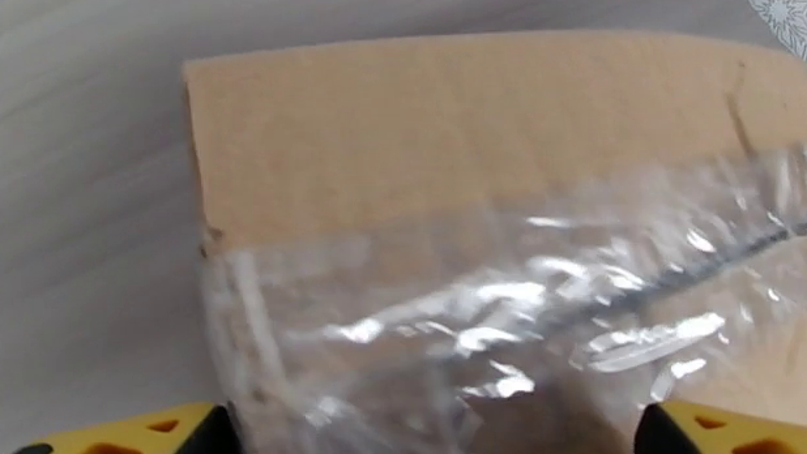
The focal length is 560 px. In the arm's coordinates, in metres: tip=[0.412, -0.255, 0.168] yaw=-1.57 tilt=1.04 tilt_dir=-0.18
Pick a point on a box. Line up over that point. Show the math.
Box: at (340, 144)
Where the gripper would land: (438, 443)
Offset right in the image ≈ -0.022 m
Offset up in the image ≈ 0.058 m
Image right, in the arm's axes = (cos(yaw), sin(yaw)) = (cos(-1.57), sin(-1.57)) = (0.001, -1.000)
Image up, in the arm's axes = (-sin(yaw), cos(yaw)) = (1.000, 0.001)
Move = offset right × image right + offset up × image up = -0.022 × (0.001, -1.000) + 0.058 × (1.000, 0.001) = (0.058, 0.022) m
Goal = tip + move = (0.412, -0.255) + (0.058, 0.022) = (0.470, -0.233) m
Length of the move = √(0.058² + 0.022²) = 0.062 m
Already lined up (within 0.02 m)? 0.062 ≥ 0.02, so no
